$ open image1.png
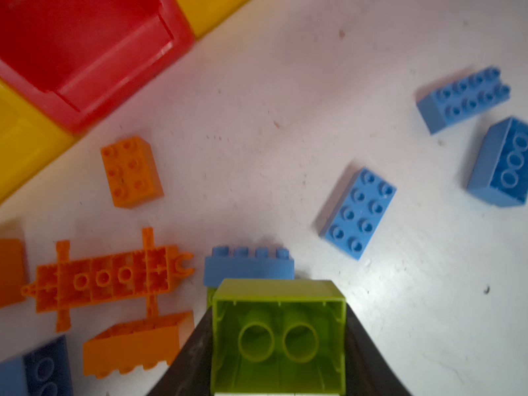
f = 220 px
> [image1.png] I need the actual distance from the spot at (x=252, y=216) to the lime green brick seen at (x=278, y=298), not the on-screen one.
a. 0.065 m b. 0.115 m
b. 0.115 m
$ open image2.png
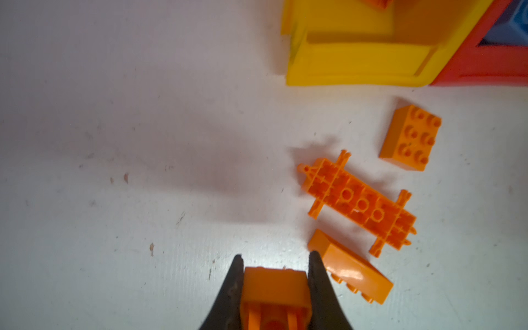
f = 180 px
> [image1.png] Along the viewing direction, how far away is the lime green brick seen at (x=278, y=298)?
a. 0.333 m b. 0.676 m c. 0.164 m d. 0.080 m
d. 0.080 m
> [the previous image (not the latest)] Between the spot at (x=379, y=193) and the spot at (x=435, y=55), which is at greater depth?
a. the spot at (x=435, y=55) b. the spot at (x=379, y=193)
a. the spot at (x=435, y=55)
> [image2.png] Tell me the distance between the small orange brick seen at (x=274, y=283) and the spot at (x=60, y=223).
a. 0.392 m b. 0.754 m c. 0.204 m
c. 0.204 m
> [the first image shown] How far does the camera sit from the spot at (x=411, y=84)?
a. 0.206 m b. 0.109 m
a. 0.206 m
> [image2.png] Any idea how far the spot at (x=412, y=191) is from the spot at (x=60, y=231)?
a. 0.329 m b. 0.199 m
a. 0.329 m
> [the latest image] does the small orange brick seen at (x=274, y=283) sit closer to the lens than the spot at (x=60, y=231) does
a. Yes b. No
a. Yes
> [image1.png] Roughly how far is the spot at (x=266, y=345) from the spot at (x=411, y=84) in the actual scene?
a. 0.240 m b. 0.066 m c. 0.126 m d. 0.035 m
a. 0.240 m
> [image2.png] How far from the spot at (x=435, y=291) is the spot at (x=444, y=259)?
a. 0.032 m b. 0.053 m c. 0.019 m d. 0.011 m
a. 0.032 m
